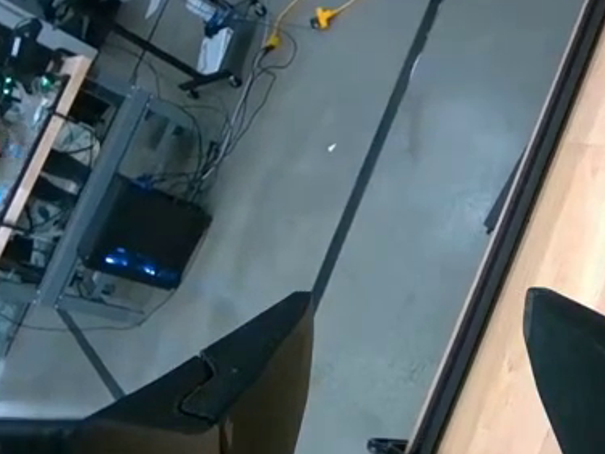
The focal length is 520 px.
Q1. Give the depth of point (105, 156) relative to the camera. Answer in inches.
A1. 112.7 inches.

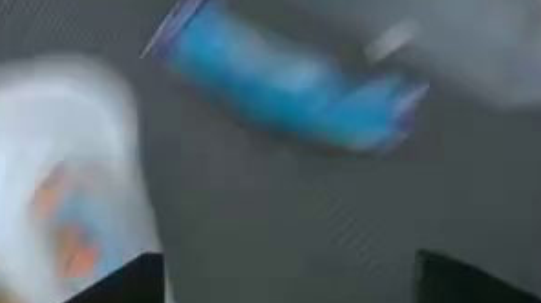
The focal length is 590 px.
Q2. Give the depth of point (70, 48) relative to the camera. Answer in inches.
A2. 10.7 inches.

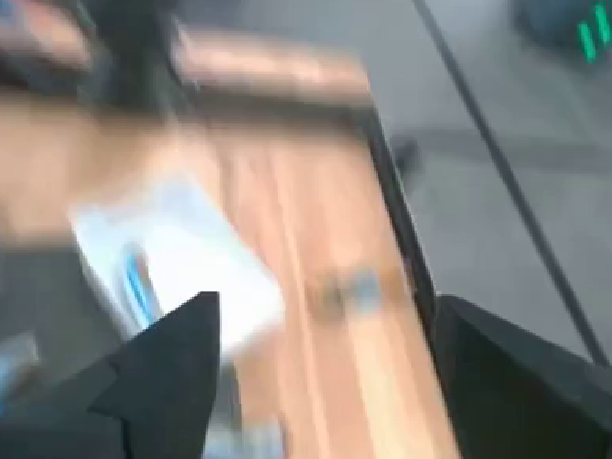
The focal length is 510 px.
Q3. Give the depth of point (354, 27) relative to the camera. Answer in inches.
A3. 107.4 inches.

